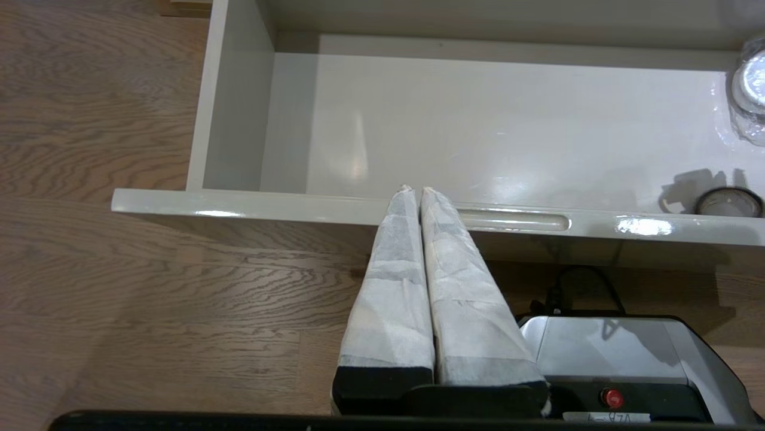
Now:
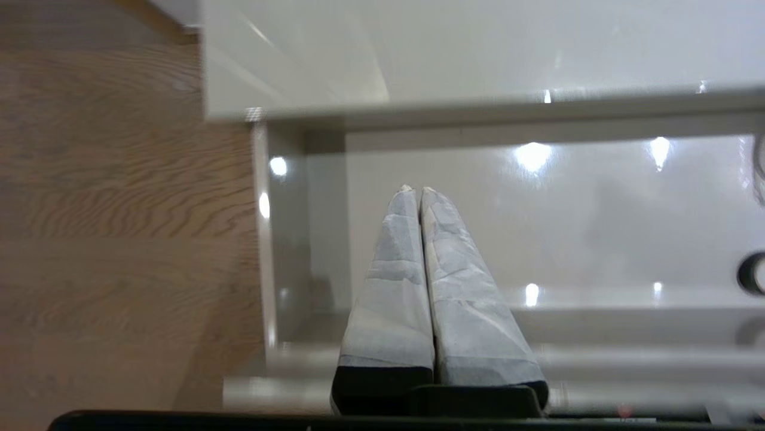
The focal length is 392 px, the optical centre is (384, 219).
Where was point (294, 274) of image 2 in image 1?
[239, 147]
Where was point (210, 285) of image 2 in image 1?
[139, 260]
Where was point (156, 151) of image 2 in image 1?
[111, 111]
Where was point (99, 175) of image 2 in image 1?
[39, 129]
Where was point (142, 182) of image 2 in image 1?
[87, 141]
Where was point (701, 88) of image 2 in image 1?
out of view
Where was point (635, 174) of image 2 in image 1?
[617, 99]
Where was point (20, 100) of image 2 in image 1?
out of view
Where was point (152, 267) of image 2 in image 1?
[73, 235]
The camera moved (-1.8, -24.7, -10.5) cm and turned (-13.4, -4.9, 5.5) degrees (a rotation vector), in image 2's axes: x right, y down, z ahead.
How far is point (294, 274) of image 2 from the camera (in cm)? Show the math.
Same point in image 1: (239, 147)
Lens distortion: small
Corrected for the turn = (239, 147) rotated by (13.4, 4.9, -5.5) degrees = (257, 64)
Disparity in y = 64 - 274 = -210 px
Pixels from centre = 64 - 219 = -155 px
Depth = (focal length * move down - pixels from centre * move ahead) / disparity = (392 * (-24.7) - (-155) * (-10.5)) / (-210) = (-9682.4 - 1627.5) / (-210) = -11309.9 / (-210) = 53.9 cm
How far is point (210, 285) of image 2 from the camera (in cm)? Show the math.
Same point in image 1: (139, 260)
Lens distortion: small
Corrected for the turn = (139, 260) rotated by (13.4, 4.9, -5.5) degrees = (185, 189)
Disparity in y = 189 - 285 = -96 px
Pixels from centre = 189 - 219 = -30 px
Depth = (focal length * move down - pixels from centre * move ahead) / disparity = (392 * (-24.7) - (-30) * (-10.5)) / (-96) = (-9682.4 - 315) / (-96) = -9997.4 / (-96) = 104.1 cm
